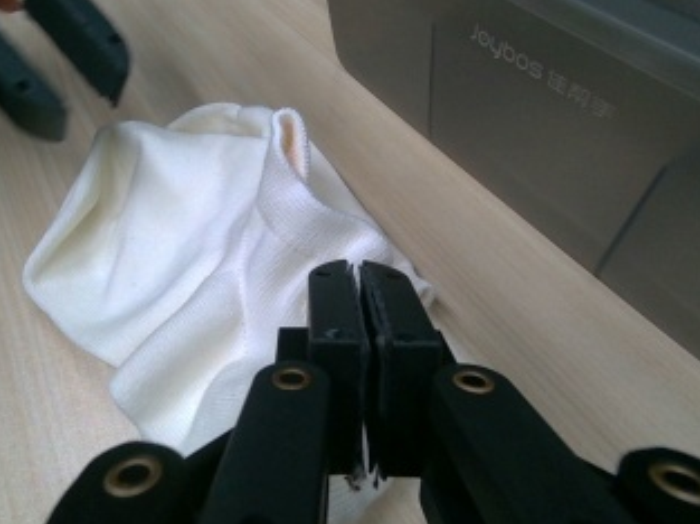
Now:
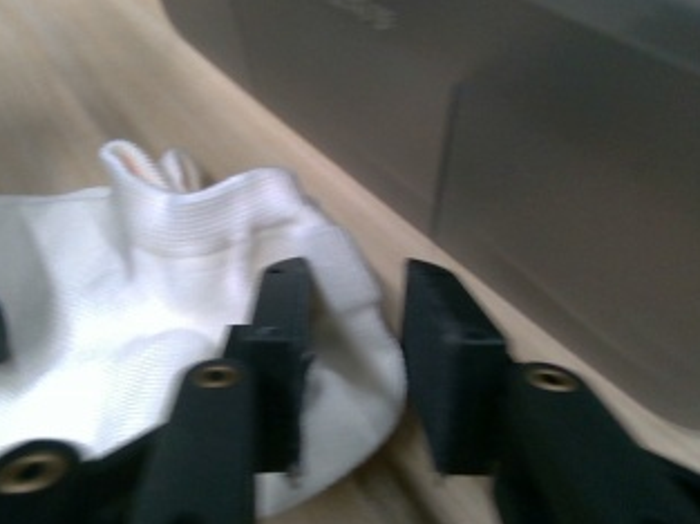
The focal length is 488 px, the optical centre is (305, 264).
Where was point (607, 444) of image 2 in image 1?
on the gripper
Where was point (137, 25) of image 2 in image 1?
[306, 60]
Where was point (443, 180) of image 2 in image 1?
[626, 231]
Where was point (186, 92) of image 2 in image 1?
[359, 126]
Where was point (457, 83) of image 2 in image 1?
[667, 166]
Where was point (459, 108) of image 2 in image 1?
[663, 183]
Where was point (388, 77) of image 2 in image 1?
[591, 148]
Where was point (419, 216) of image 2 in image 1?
[586, 254]
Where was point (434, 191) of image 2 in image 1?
[612, 238]
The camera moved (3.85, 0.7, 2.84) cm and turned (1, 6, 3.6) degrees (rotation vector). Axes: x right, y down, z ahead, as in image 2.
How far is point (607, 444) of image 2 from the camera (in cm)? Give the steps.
Match in image 1: it moves with the camera, so can't triangulate
Depth by eye ~ 5.3 cm
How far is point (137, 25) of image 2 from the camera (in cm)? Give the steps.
Match in image 1: (306, 60)
Lens distortion: small
With the camera's turn undone = (306, 60) rotated by (-1, -6, -3.6) degrees = (242, 71)
Disparity in x = 242 - 137 = 105 px
Pixels from centre = 242 - 305 = -63 px
Depth = (focal length * move right - pixels from centre * move ahead) / disparity = (488 * 3.85 - (-63) * 2.84) / 105 = (1878.8 - (-178.92)) / 105 = 2057.72 / 105 = 19.6 cm
